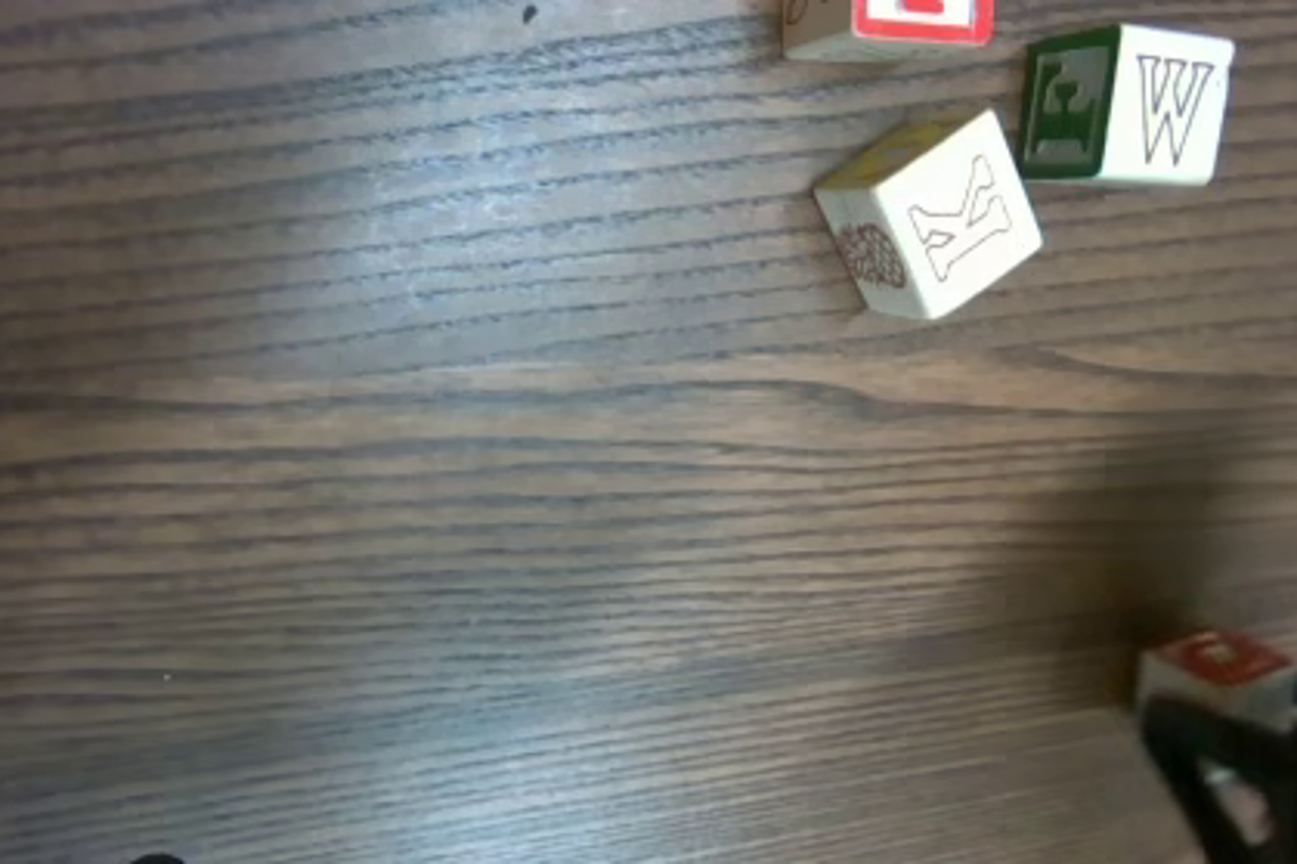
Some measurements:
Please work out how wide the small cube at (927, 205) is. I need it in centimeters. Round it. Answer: 4 centimeters
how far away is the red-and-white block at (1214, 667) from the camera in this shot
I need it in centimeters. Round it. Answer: 28 centimeters
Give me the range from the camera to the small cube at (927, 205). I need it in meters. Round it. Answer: 0.19 meters
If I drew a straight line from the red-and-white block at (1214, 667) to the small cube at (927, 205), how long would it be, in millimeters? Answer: 162 millimeters
